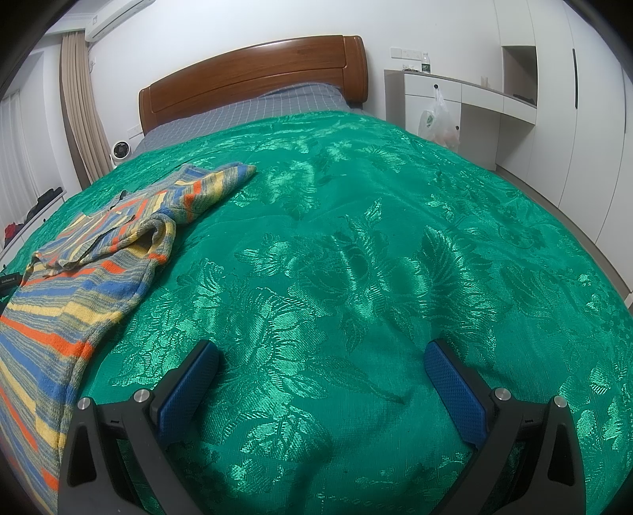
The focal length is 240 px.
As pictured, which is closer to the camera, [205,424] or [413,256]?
[205,424]

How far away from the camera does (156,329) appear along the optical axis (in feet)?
0.354

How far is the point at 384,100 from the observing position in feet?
5.099

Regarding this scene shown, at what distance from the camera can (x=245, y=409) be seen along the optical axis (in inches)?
3.11

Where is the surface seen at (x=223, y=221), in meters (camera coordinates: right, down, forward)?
(-0.080, -0.042, 0.189)

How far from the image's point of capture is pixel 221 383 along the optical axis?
0.290ft

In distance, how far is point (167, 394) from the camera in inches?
2.40

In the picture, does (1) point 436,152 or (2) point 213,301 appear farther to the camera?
(1) point 436,152

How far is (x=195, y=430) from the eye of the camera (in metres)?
0.071

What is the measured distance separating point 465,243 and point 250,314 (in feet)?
0.421

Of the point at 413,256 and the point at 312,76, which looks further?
the point at 312,76

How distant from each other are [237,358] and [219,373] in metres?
0.010

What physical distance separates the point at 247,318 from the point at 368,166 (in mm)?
202

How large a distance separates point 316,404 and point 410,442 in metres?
0.037

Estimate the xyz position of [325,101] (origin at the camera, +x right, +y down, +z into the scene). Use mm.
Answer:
(29, -966, 1147)

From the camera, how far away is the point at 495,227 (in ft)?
0.475

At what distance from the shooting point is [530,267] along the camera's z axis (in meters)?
0.112
